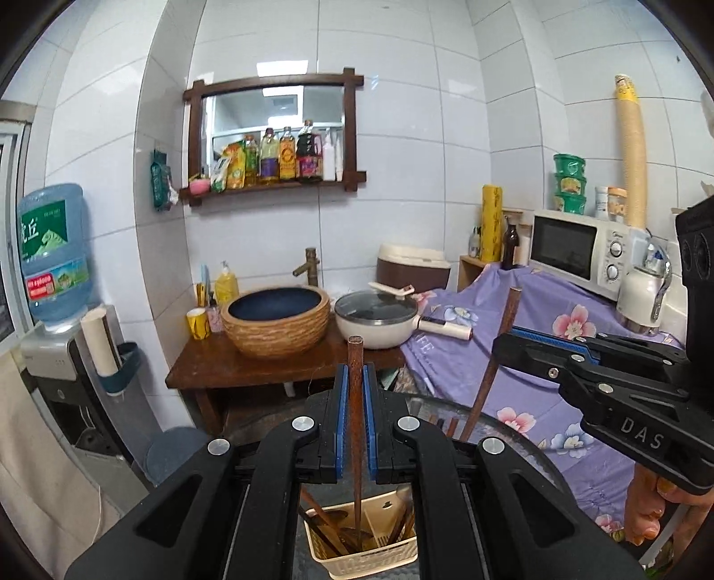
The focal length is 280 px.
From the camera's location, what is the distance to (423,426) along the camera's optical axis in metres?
0.076

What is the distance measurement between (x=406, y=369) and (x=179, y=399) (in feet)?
2.686

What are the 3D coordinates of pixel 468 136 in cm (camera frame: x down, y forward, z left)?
(-82.2, 112.1, -56.2)

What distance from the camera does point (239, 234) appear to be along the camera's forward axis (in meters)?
1.056

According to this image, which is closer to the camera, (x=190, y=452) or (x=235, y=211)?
(x=190, y=452)

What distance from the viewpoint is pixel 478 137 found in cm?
113.1

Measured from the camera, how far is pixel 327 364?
0.820 m

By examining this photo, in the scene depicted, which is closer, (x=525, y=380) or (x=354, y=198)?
(x=525, y=380)

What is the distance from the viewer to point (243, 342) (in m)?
0.788

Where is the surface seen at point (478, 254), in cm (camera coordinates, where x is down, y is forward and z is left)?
(-22.2, 124.8, -59.8)

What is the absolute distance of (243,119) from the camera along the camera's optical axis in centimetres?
90.0

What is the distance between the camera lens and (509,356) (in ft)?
0.408

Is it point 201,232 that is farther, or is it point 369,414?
point 201,232

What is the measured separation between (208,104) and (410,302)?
1195mm

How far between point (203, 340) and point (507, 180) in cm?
154.1

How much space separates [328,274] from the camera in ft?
3.947

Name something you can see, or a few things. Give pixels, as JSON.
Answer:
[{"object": "part-filled caddy", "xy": [370, 560]}]

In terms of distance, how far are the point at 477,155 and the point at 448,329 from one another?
95.7 centimetres
